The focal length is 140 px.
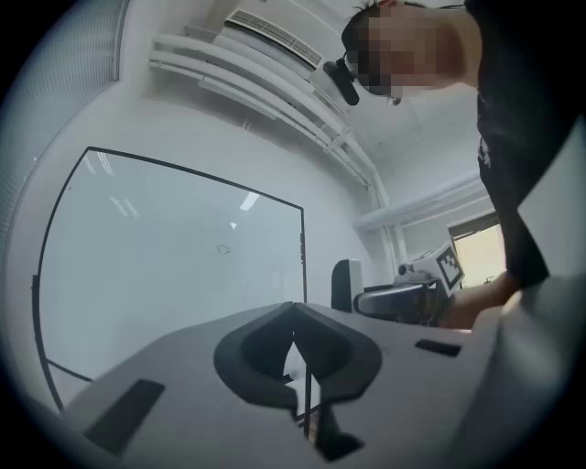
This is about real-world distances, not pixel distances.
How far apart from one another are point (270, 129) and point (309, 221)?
1.152m

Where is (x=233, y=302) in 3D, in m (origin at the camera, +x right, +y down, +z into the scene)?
(-0.226, 0.263, 0.474)

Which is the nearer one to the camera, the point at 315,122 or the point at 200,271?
the point at 200,271

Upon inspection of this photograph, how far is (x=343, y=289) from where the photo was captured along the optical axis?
17.1 centimetres

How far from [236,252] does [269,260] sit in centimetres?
15.4

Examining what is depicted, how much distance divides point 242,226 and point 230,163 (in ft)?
2.290

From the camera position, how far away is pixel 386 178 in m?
1.747

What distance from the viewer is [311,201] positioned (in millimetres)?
1420

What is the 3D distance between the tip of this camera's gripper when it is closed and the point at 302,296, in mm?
616

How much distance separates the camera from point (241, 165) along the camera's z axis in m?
1.017

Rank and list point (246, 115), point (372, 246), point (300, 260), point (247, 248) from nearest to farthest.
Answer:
point (247, 248), point (300, 260), point (246, 115), point (372, 246)

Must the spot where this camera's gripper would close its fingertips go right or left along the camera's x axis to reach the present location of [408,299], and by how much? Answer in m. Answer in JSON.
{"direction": "right", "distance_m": 0.144}

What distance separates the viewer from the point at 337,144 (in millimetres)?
1362

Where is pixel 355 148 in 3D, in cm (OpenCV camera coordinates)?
(75.3, -102.9, 143.0)

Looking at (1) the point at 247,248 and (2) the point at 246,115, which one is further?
(2) the point at 246,115

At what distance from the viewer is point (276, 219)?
702 millimetres

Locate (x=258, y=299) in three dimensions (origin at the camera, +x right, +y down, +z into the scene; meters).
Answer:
(-0.143, 0.275, 0.535)

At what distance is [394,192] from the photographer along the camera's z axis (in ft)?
5.379

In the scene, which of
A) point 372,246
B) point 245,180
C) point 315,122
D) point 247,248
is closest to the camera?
point 247,248

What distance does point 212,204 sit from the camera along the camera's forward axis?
20.70 inches

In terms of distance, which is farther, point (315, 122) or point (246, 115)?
point (315, 122)

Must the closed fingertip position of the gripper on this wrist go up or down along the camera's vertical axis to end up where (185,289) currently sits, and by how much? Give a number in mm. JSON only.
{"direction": "down", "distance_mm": 137}

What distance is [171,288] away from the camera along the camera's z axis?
1.186ft

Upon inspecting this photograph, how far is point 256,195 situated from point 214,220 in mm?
246

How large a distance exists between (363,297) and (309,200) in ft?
4.328

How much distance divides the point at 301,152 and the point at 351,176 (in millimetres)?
1208

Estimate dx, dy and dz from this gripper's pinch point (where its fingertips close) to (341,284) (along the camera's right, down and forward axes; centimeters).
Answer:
(5.7, 1.5, 6.6)
